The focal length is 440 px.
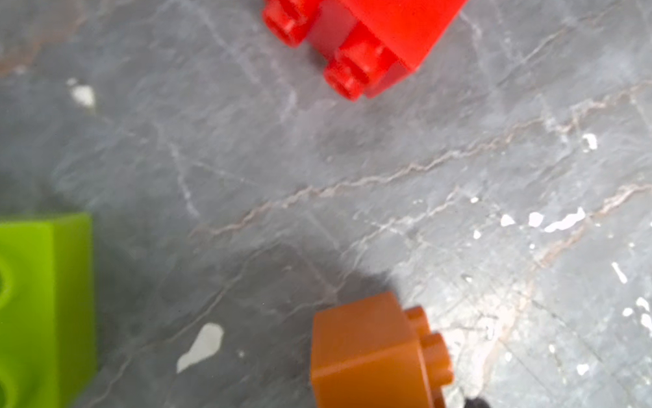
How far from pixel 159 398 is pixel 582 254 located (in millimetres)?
112

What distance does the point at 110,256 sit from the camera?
9.9cm

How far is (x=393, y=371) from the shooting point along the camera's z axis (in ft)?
0.257

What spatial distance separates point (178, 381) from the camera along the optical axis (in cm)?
10.3

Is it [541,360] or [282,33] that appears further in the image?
[541,360]

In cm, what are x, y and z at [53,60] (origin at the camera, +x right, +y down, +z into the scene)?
(-5.2, -2.7, 9.5)

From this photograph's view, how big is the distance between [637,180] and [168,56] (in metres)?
0.130

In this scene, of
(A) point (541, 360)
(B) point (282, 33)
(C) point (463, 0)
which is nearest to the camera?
(C) point (463, 0)

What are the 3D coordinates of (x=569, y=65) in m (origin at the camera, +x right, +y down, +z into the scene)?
(0.068, -0.036, 0.111)

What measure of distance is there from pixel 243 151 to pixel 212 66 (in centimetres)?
1.8

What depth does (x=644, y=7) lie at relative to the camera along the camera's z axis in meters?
0.114

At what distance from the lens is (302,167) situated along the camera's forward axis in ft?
0.338

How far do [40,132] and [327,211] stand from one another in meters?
0.058

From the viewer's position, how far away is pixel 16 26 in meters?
0.094

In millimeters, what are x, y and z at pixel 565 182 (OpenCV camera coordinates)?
(68, -6, 114)

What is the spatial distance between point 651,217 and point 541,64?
0.058 metres

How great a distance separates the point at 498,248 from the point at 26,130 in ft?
0.352

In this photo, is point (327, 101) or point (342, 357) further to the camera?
point (327, 101)

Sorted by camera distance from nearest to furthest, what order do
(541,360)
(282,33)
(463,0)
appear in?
(463,0), (282,33), (541,360)

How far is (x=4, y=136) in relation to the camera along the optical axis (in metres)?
0.095

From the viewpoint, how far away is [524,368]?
0.116m

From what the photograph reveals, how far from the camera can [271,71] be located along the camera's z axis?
0.329 ft

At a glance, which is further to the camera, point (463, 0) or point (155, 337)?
point (155, 337)
